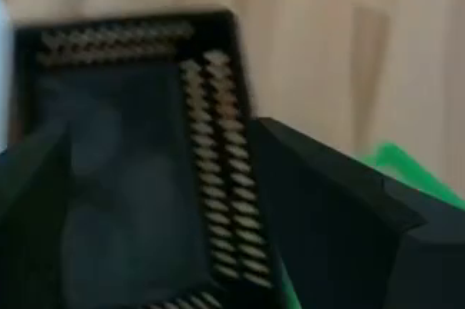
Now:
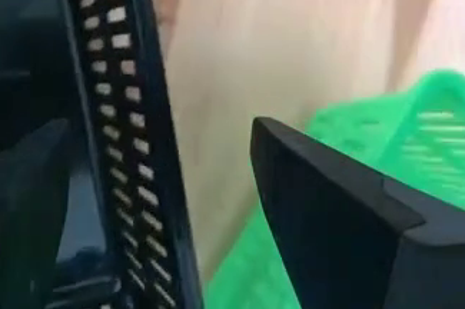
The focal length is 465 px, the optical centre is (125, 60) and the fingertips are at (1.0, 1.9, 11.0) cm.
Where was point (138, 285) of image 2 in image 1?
[229, 275]
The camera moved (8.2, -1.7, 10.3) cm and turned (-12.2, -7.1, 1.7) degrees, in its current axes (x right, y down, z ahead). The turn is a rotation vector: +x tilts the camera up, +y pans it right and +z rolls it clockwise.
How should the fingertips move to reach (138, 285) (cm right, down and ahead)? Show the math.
In image 1: (229, 275)
Lens distortion: small
With the camera's turn undone = (229, 275) rotated by (12.2, 7.1, -1.7) degrees = (287, 165)
Disparity in x = 287 - 138 = 149 px
Pixels from centre = 287 - 125 = 162 px
Depth = (focal length * move right - pixels from centre * move ahead) / disparity = (465 * 8.2 - 162 * 10.3) / 149 = (3813 - 1668.6) / 149 = 2144.4 / 149 = 14.4 cm
Right of the camera = (x - centre x) * depth / focal length = (138 - 125) * 14.4 / 465 = 0.4 cm
Down from the camera = (y - centre y) * depth / focal length = (285 - 60) * 14.4 / 465 = 7.0 cm
Offset = (right, down, depth) - fingertips = (0.4, 7.0, 14.4) - (1.0, 1.9, 11.0) = (-0.6, 5.1, 3.4) cm
Between the fingers? no
